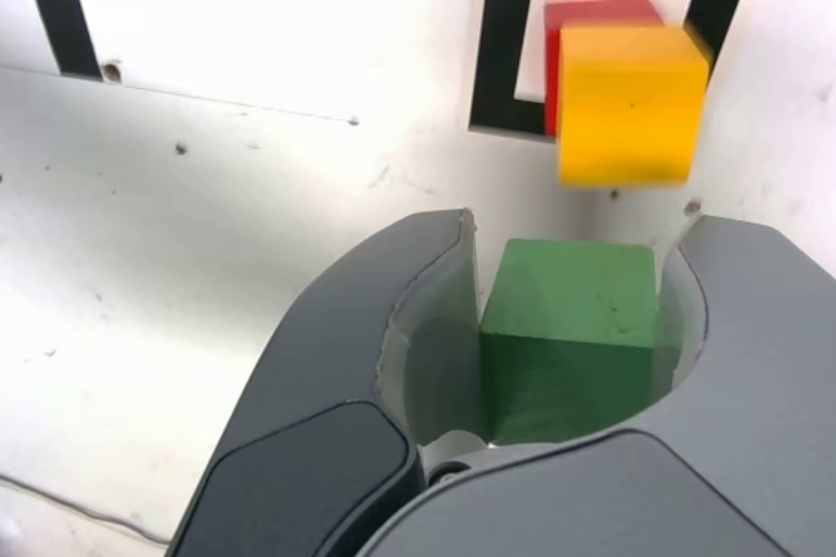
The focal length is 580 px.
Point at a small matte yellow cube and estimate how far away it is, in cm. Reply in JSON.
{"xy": [632, 81], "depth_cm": 16.6}
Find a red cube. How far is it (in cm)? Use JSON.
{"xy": [622, 11], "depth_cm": 21.2}
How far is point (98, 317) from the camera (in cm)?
35.7
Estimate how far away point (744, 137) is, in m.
0.25
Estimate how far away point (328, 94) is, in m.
0.26
